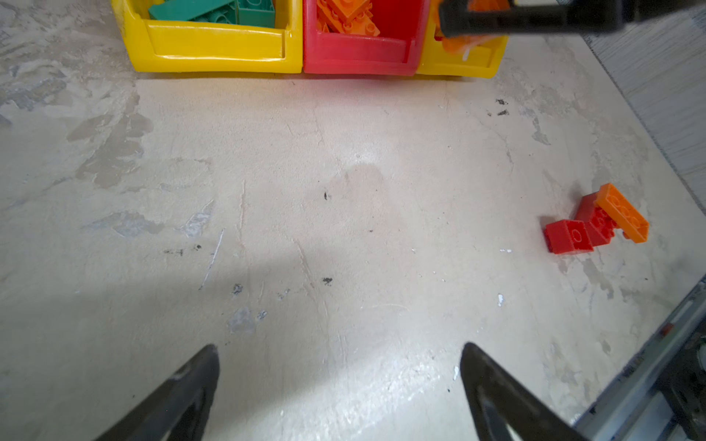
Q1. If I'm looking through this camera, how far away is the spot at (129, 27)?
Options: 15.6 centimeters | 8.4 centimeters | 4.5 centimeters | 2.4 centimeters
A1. 15.6 centimeters

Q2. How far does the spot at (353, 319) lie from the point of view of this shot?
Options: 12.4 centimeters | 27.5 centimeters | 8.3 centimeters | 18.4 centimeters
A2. 18.4 centimeters

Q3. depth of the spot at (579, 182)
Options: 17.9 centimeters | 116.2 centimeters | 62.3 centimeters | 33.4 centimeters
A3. 33.4 centimeters

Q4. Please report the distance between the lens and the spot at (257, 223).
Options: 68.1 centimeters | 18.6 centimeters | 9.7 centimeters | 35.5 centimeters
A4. 18.6 centimeters

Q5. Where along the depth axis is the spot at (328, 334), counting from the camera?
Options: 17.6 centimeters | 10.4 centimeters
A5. 17.6 centimeters

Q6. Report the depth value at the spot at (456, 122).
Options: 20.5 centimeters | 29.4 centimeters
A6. 29.4 centimeters

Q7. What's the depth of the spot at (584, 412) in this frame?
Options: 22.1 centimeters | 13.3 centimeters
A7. 22.1 centimeters

